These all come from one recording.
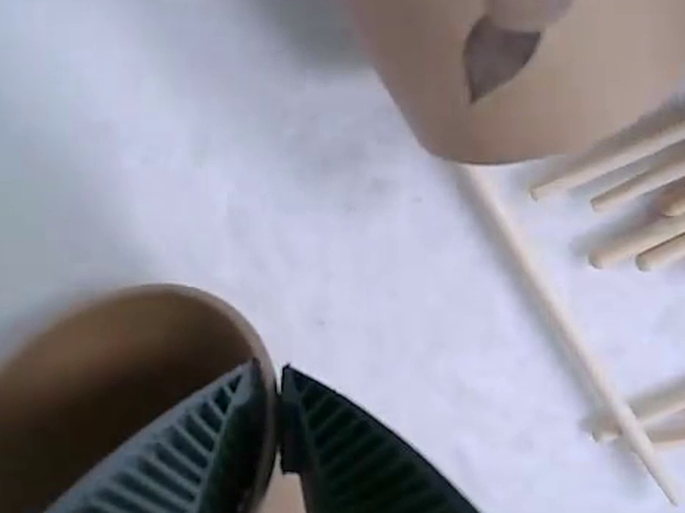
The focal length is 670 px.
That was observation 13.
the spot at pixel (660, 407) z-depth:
20.5 cm
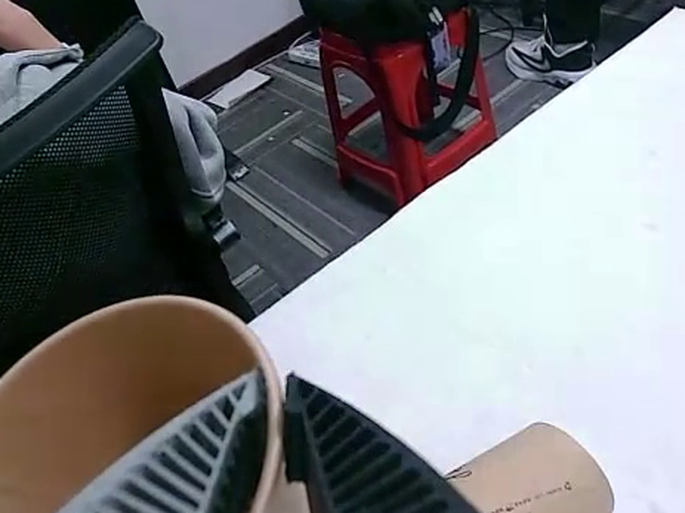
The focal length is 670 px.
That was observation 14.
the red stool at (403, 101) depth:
152.1 cm
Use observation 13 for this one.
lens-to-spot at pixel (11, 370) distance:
16.1 cm
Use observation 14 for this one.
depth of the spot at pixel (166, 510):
9.2 cm
